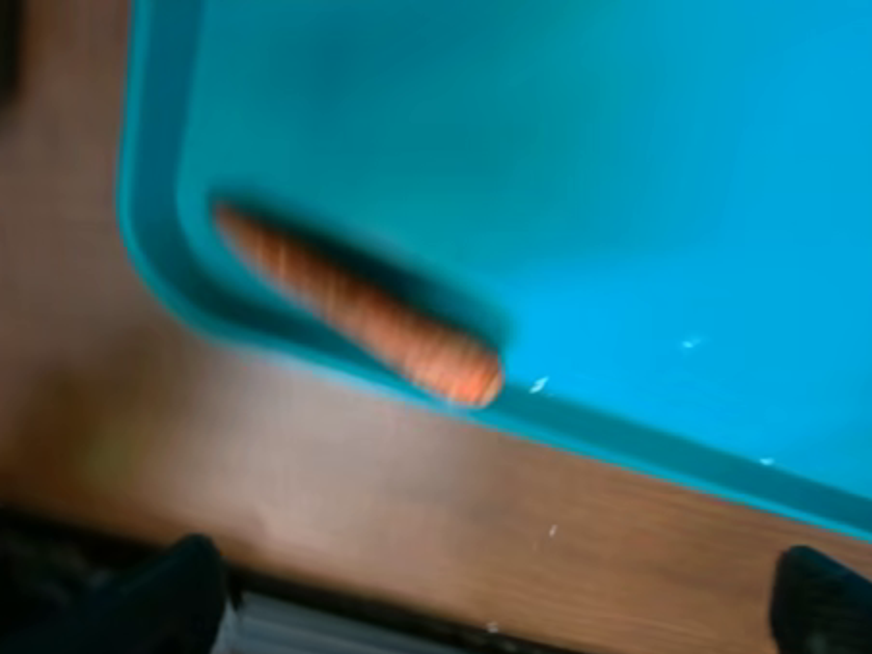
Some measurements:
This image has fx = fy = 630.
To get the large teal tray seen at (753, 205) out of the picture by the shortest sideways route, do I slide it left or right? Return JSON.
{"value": "right"}
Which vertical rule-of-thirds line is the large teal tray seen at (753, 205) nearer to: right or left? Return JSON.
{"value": "right"}
